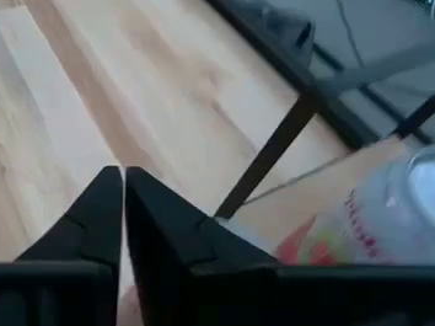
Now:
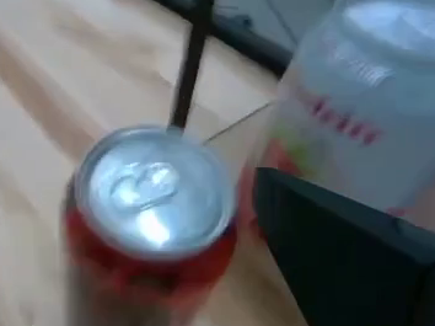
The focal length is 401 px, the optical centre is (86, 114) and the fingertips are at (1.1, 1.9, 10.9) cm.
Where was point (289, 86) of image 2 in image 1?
[349, 210]
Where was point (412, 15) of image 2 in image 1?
out of view
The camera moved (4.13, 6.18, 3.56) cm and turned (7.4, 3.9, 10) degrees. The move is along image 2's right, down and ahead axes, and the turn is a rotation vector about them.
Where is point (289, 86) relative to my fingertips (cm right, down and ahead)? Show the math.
Match in image 1: (349, 210)
Lens distortion: small
Corrected for the turn = (349, 210) rotated by (-7.4, -3.9, -10) degrees = (336, 216)
Shift in y = 216 - 86 = 130 px
Pixels from centre = 216 - 114 = 102 px
Depth = (focal length * move down - pixels from centre * move ahead) / shift = (401 * 6.18 - 102 * 3.56) / 130 = (2478.18 - 363.12) / 130 = 2115.06 / 130 = 16.3 cm
Right of the camera = (x - centre x) * depth / focal length = (289 - 86) * 16.3 / 401 = 8.3 cm
Down from the camera = (y - centre y) * depth / focal length = (86 - 114) * 16.3 / 401 = -1.1 cm
From the fingertips = (right, down, depth) - fingertips = (8.3, -1.1, 16.3) - (1.1, 1.9, 10.9) = (7.2, -3.0, 5.4) cm
Between the fingers? no
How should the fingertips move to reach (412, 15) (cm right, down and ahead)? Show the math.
Match in image 1: out of view, so can't triangulate
Depth ~ 14.1 cm
Right of the camera ~ 11.7 cm
Down from the camera ~ -3.5 cm
From the fingertips = (right, down, depth) - fingertips = (11.7, -3.5, 14.1) - (1.1, 1.9, 10.9) = (10.6, -5.4, 3.2) cm
Between the fingers? no
